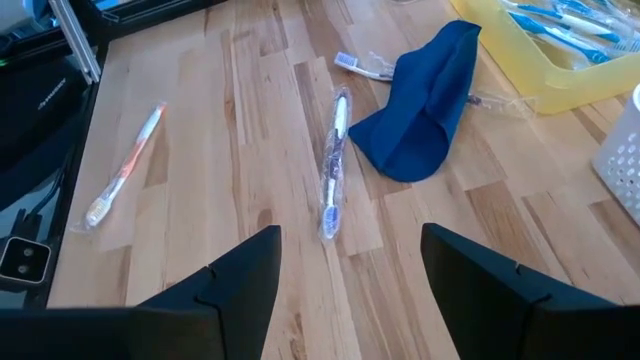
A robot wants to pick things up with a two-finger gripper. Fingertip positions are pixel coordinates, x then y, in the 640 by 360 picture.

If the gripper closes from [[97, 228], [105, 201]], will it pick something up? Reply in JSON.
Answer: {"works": false, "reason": "finger_hits_object"}

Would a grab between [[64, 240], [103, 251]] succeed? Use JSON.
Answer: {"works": false, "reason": "misses"}

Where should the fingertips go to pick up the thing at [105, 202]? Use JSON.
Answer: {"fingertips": [[85, 205], [124, 210]]}

